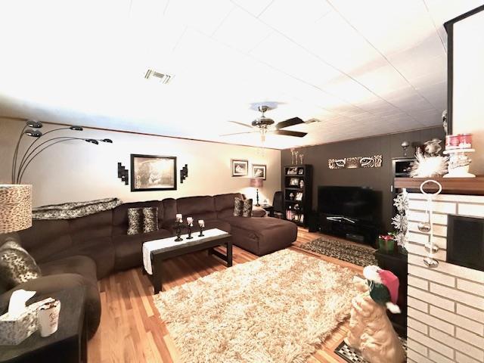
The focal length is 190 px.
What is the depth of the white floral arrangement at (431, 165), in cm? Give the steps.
Edge pixels: (411, 167), (447, 167)
Real span ≈ 23.4 cm
Span in the image = 447 - 411 = 36 px
Depth = focal length × real span / span in the image = 190 × 23.4 / 36 = 123.5 cm
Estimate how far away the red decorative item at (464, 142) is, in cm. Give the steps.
Edge pixels: (465, 133), (465, 149)
Real span ≈ 8.2 cm
Span in the image = 149 - 133 = 16 px
Depth = focal length × real span / span in the image = 190 × 8.2 / 16 = 97.4 cm
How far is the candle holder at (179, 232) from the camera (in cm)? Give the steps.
Edge pixels: (178, 221), (178, 242)
Real span ≈ 30.1 cm
Span in the image = 242 - 221 = 21 px
Depth = focal length × real span / span in the image = 190 × 30.1 / 21 = 272.3 cm
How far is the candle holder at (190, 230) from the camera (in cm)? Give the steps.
Edge pixels: (190, 223), (189, 239)
Real span ≈ 23.8 cm
Span in the image = √((190 - 189)² + (239 - 223)²) = 16 px
Depth = focal length × real span / span in the image = 190 × 23.8 / 16 = 282.6 cm
